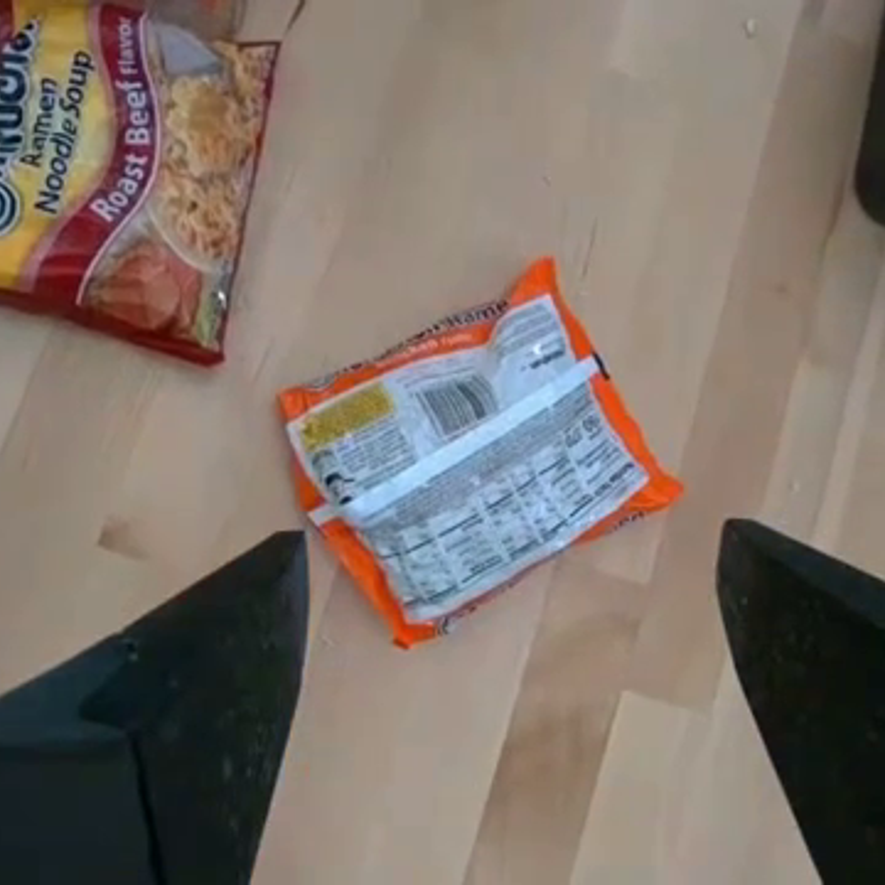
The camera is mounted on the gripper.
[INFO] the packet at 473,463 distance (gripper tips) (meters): 0.21
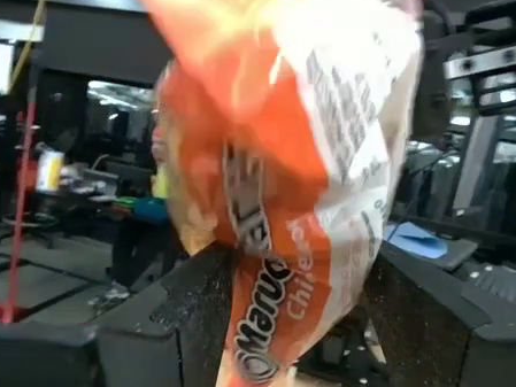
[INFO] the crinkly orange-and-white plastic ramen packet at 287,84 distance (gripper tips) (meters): 0.05
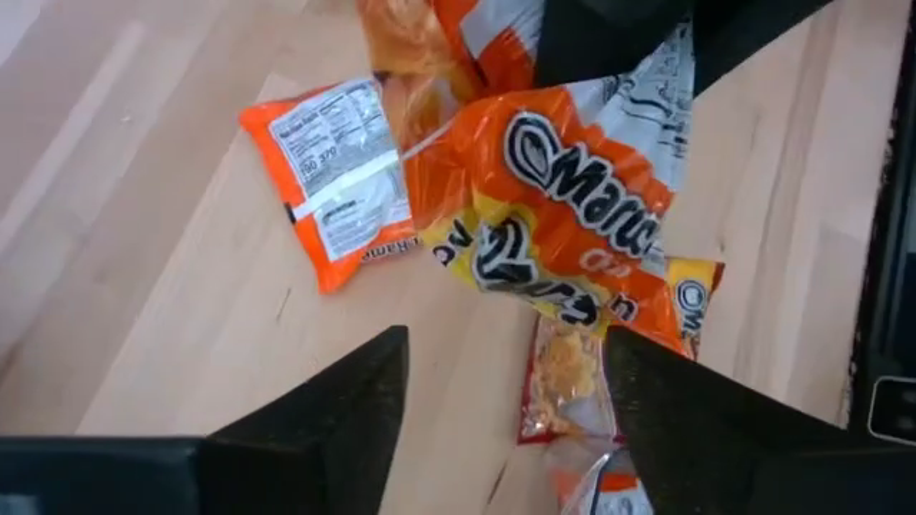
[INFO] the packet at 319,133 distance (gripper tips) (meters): 0.23
